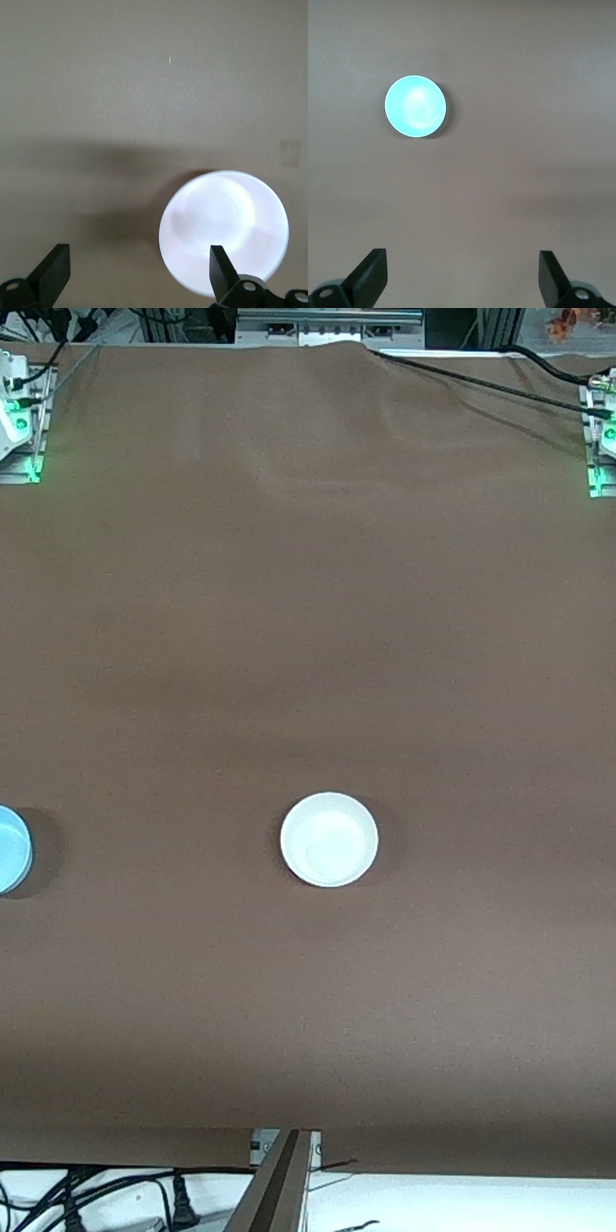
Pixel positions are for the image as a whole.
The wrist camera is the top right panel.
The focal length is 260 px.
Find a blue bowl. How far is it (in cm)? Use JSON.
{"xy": [415, 106], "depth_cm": 54.7}
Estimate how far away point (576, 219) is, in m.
0.601
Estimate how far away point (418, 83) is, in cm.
52.5
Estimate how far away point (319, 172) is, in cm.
57.1
